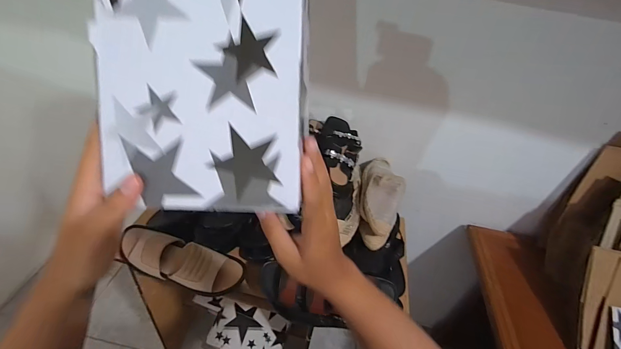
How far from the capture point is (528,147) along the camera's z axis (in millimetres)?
994

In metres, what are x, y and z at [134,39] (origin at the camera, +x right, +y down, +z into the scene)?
(-0.123, -0.094, 0.216)

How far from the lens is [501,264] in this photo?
0.924m

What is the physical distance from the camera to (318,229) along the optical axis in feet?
0.877

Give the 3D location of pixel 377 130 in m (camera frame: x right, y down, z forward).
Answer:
(0.222, -0.144, 1.020)

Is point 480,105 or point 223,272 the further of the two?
point 480,105

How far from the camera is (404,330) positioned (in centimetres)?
34.2

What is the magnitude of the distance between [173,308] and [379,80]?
1.184m

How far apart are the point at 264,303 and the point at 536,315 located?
693 mm

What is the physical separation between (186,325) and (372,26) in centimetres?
132.5

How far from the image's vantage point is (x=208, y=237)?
824 millimetres

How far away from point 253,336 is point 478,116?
1.155 m

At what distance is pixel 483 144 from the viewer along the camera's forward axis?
44.29 inches

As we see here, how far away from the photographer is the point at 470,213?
3.764ft

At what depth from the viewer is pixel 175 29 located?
8.53 inches

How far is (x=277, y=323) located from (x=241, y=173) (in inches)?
42.40

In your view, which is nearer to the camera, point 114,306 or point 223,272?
point 223,272

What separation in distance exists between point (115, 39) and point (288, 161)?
0.148 meters

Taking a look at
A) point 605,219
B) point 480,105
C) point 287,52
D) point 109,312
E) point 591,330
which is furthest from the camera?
point 109,312

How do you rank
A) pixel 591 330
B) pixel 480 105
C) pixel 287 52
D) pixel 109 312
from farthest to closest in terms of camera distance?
pixel 109 312 → pixel 480 105 → pixel 591 330 → pixel 287 52

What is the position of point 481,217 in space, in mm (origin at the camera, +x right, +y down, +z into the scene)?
(614, 156, 1112)

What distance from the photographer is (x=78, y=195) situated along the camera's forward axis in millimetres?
223

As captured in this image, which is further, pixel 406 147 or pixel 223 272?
pixel 406 147
